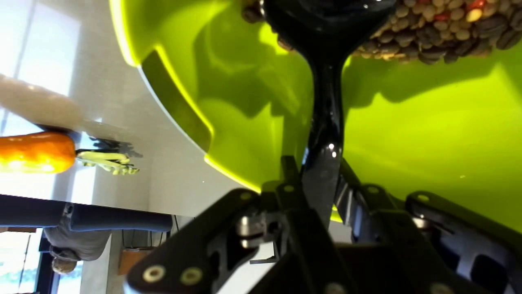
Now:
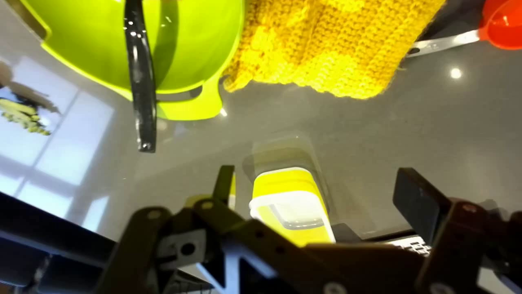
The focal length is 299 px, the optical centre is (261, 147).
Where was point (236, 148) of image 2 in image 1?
hidden
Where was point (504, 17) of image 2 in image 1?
out of view
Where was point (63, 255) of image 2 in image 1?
hidden
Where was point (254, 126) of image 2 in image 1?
hidden
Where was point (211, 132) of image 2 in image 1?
hidden
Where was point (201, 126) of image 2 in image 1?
hidden
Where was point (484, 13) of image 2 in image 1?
out of view
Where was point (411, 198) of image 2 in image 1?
on the gripper
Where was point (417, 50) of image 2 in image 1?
out of view
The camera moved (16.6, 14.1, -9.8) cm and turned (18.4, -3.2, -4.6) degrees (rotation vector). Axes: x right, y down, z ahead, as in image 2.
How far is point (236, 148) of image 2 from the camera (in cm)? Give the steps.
Same point in image 1: hidden, so can't triangulate
Depth by eye ≈ 47.0 cm
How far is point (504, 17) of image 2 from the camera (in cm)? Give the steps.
Same point in image 1: out of view, so can't triangulate
Depth by eye ≈ 28.5 cm
